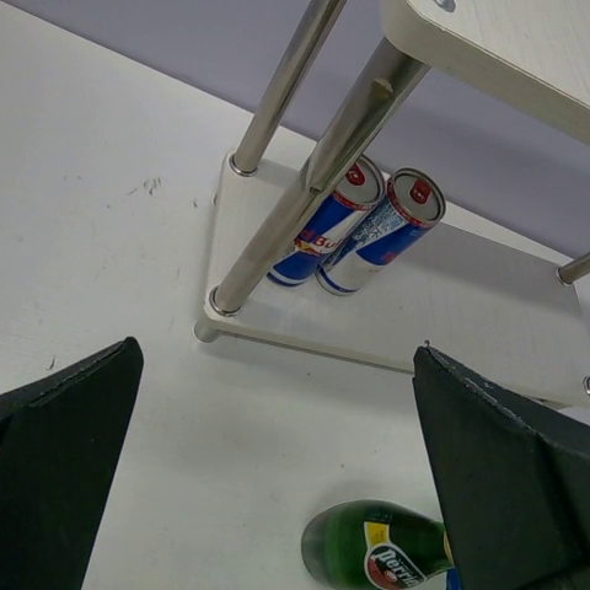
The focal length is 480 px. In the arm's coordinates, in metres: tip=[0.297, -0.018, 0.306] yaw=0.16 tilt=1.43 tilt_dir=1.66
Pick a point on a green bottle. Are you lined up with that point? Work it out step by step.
Green bottle: pixel (363, 543)
Where the gripper would land if lowered straight down: (130, 490)
Error right in the image ≈ 0.154 m
Error up in the image ≈ -0.036 m
Image right, in the arm's axes = (cos(yaw), sin(yaw)) = (cos(0.16), sin(0.16)) = (0.987, 0.159)
Image up, in the arm's axes = (-sin(yaw), cos(yaw)) = (-0.159, 0.987)
Move = error right × image right + error up × image up = 0.154 × (0.987, 0.159) + (-0.036) × (-0.159, 0.987) = (0.158, -0.011) m
Goal = tip + move = (0.297, -0.018) + (0.158, -0.011) = (0.455, -0.029) m
Distance to move = √(0.158² + (-0.011)²) = 0.158 m
Lined up (within 0.02 m)? 0.158 ≥ 0.02, so no
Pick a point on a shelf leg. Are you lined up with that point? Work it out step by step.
Shelf leg: pixel (390, 74)
Where the gripper would land if lowered straight down: (130, 490)
Error right in the image ≈ 0.041 m
Error up in the image ≈ 0.137 m
Image right, in the arm's axes = (cos(yaw), sin(yaw)) = (cos(0.16), sin(0.16)) = (0.987, 0.159)
Image up, in the arm's axes = (-sin(yaw), cos(yaw)) = (-0.159, 0.987)
Move = error right × image right + error up × image up = 0.041 × (0.987, 0.159) + 0.137 × (-0.159, 0.987) = (0.019, 0.142) m
Goal = tip + move = (0.297, -0.018) + (0.019, 0.142) = (0.316, 0.124) m
Distance to move = √(0.019² + 0.142²) = 0.143 m
Lined up (within 0.02 m)? 0.143 ≥ 0.02, so no
